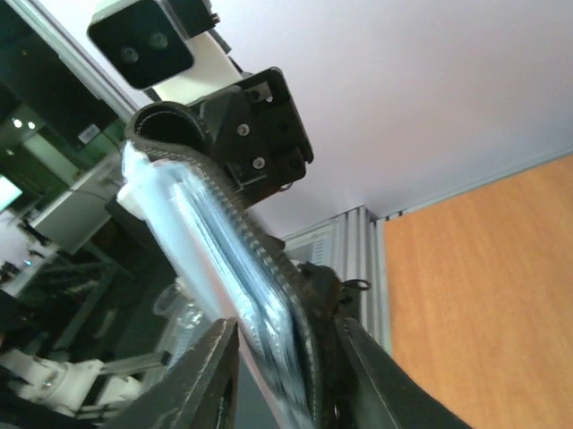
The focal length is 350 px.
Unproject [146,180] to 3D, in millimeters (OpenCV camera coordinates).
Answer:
(-43, -10, 110)

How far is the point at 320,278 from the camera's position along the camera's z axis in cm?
52.3

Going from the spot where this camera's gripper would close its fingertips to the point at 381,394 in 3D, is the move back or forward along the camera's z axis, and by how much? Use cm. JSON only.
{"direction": "back", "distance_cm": 3.9}

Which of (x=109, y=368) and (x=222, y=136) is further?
(x=109, y=368)

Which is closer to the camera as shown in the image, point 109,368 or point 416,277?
point 416,277

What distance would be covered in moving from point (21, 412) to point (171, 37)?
37.94 inches

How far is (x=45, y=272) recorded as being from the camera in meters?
3.082

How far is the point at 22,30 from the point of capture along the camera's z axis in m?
0.700

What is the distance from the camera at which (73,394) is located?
35.19 inches

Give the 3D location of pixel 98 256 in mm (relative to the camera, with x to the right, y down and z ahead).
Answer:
(-1827, 436, 3454)

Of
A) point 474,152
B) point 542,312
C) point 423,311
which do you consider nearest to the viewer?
point 542,312

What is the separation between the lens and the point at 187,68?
0.645ft

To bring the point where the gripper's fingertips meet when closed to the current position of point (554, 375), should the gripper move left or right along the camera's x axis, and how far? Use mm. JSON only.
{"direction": "right", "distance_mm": 301}

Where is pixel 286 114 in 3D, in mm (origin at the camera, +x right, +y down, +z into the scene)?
(1, -60, 218)

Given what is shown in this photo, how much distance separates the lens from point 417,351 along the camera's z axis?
50.1cm

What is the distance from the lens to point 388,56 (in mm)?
597

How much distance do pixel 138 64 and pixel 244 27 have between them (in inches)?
18.85

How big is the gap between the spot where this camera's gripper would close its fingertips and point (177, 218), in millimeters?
46

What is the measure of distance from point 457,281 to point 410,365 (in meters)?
0.149

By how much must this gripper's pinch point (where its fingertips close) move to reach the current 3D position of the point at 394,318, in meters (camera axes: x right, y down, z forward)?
(0.176, 0.138, 0.467)

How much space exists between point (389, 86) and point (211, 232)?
620mm

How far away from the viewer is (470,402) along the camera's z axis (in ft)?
1.375

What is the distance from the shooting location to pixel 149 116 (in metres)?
0.129

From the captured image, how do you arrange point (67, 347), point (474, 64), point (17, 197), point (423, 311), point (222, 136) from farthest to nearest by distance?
point (17, 197)
point (67, 347)
point (474, 64)
point (423, 311)
point (222, 136)

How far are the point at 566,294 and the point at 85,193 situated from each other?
0.946 metres

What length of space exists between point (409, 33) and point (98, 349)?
3286 millimetres
